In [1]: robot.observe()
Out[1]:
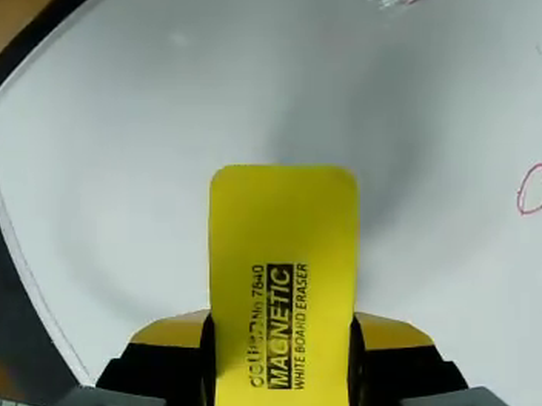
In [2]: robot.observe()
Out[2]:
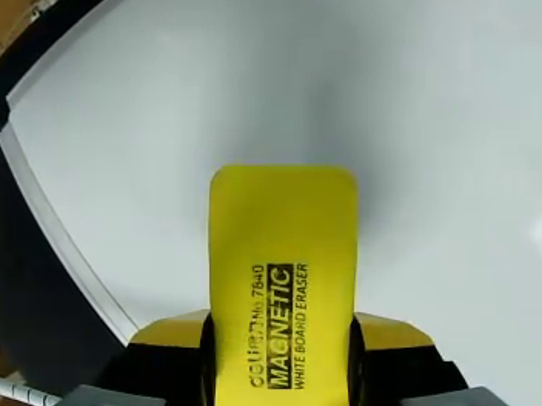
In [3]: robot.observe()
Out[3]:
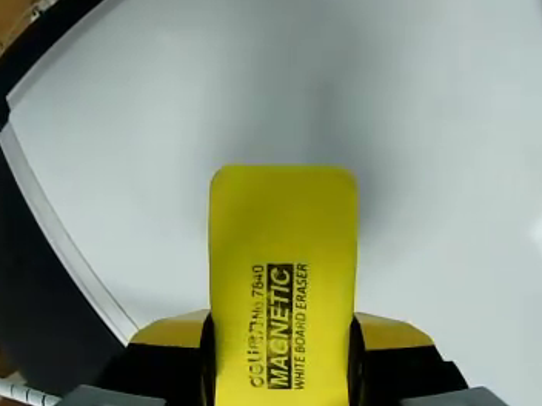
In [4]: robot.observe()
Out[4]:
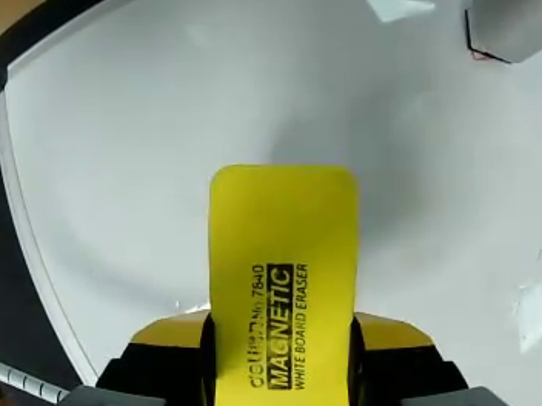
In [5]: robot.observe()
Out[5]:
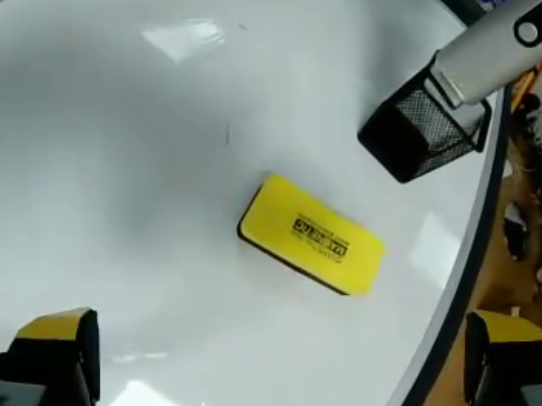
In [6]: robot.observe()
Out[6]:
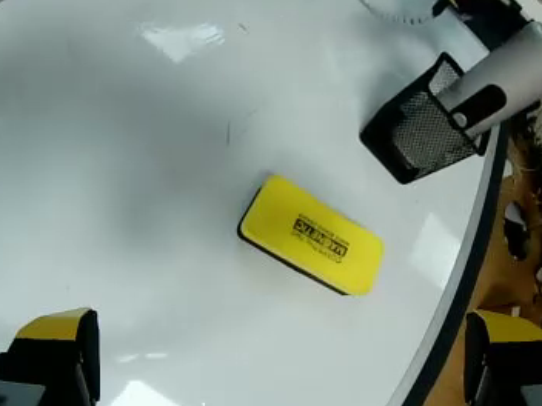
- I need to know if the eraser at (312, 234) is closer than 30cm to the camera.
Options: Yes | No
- Yes
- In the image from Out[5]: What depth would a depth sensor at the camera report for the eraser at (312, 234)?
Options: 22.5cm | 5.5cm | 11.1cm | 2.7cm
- 22.5cm
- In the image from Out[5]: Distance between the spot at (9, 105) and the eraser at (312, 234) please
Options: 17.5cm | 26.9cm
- 26.9cm
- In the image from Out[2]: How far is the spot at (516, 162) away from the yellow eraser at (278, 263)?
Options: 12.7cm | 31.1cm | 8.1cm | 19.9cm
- 19.9cm
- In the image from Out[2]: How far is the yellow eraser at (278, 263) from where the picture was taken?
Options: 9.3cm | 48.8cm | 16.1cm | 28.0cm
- 9.3cm
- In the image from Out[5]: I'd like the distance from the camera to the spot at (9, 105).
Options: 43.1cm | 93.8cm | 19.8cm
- 19.8cm
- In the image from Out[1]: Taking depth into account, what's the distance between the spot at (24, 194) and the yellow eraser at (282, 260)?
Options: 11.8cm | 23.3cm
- 23.3cm
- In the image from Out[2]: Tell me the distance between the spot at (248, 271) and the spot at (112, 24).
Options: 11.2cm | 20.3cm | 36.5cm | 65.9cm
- 20.3cm
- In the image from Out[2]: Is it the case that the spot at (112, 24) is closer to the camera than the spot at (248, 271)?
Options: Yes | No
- No
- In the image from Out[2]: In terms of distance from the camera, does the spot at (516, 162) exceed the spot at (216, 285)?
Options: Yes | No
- Yes
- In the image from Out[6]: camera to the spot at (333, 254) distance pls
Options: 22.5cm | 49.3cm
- 22.5cm
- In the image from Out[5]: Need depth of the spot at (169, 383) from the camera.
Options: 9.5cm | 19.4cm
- 19.4cm
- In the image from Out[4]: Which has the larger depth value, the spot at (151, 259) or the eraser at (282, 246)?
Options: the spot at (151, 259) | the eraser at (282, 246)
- the spot at (151, 259)
